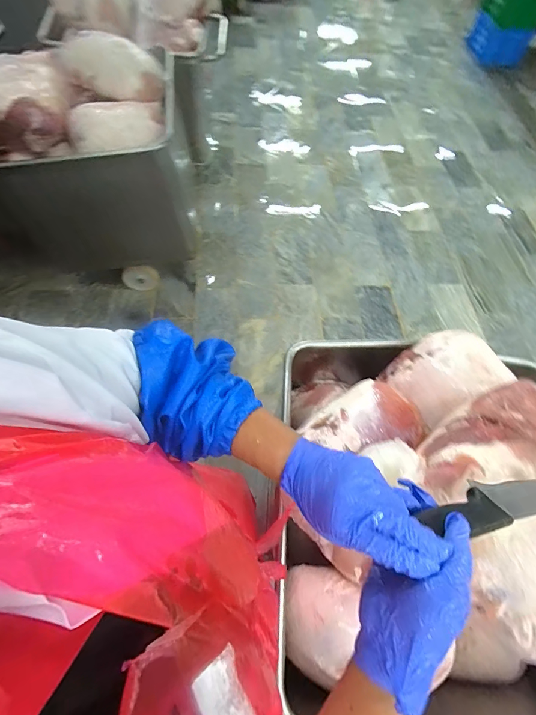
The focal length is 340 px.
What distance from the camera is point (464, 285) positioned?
1795 millimetres

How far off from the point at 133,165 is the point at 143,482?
1155 mm

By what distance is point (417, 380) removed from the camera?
717 millimetres

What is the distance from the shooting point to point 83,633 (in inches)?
6.18

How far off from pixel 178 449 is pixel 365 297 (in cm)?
152.9

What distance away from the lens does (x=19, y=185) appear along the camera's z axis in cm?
98.2

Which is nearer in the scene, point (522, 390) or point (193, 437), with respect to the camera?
point (193, 437)

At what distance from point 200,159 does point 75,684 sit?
2.041 m

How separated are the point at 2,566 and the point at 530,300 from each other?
2.265 metres

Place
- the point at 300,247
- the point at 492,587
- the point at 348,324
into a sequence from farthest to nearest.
the point at 300,247, the point at 348,324, the point at 492,587

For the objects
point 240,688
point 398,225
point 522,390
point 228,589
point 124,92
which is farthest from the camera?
point 398,225

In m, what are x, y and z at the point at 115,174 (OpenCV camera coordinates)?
(-0.488, -0.586, 1.073)

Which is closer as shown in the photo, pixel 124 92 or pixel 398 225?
pixel 124 92

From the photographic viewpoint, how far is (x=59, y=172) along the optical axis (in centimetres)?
101.0

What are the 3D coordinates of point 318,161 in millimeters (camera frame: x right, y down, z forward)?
(344, -1328, 2268)

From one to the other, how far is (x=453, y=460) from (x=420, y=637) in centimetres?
27.3

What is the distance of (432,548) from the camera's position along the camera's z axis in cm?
25.3

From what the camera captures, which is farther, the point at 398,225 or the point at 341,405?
the point at 398,225

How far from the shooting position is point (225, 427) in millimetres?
334

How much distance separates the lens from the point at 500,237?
2105mm

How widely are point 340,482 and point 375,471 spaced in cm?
3.3

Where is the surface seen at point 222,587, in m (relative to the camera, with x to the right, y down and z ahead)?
(-0.035, 0.178, 0.258)

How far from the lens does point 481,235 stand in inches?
84.08
